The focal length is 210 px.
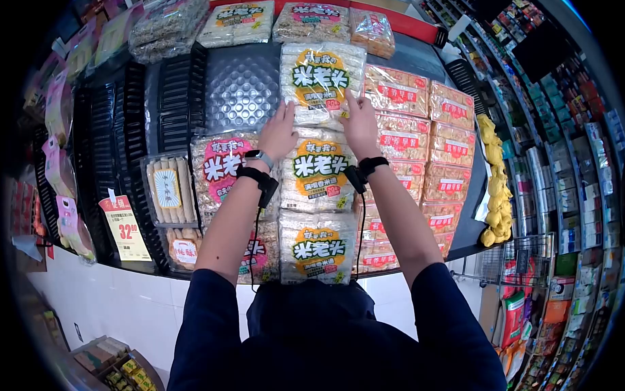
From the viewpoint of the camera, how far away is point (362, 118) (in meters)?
0.456

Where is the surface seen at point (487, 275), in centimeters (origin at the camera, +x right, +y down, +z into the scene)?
(131.6, 59.5, 107.4)

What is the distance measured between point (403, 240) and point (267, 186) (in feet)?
0.950

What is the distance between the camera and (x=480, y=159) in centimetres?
70.5

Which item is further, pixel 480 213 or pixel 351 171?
pixel 480 213

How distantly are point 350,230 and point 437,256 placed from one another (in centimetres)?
29.4

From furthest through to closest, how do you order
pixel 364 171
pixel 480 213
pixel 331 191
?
pixel 480 213 → pixel 331 191 → pixel 364 171

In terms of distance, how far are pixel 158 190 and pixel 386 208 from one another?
62.8cm

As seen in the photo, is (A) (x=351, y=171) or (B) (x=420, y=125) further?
(B) (x=420, y=125)

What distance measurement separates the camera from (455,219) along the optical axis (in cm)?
69.1

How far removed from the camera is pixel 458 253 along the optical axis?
0.868 meters

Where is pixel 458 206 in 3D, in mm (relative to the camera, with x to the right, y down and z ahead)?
(569, 41, 672)

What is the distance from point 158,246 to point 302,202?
54.1 cm

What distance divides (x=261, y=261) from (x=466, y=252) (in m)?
1.072

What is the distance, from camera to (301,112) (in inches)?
20.14

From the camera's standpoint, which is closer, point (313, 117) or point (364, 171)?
point (364, 171)

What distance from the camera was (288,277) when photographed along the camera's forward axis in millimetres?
598

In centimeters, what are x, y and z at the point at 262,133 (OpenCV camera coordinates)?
(-11.7, -14.5, 46.8)

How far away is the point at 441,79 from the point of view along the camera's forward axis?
0.552 m

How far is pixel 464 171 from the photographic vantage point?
625 millimetres

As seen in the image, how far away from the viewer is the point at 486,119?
73.7 cm

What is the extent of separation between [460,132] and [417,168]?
0.226 meters

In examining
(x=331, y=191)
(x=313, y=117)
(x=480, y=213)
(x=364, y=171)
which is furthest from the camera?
(x=480, y=213)
